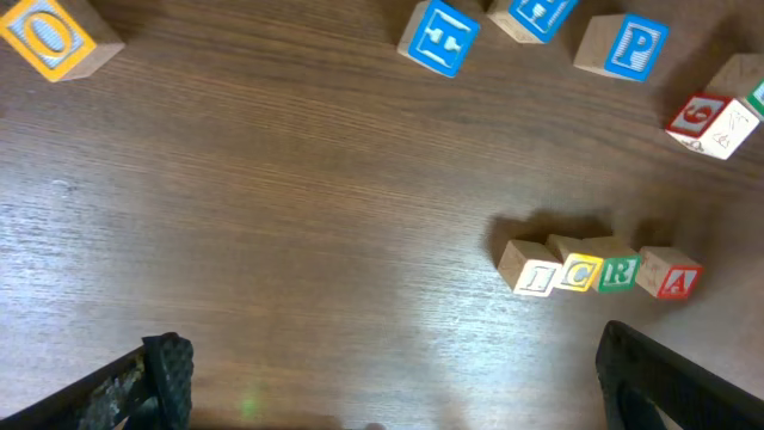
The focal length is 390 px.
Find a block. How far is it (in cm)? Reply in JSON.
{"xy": [624, 37], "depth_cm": 21.6}
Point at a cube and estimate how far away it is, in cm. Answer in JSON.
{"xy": [712, 126], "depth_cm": 24.7}
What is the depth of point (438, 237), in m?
0.29
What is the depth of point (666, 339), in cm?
37.3
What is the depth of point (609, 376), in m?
0.08
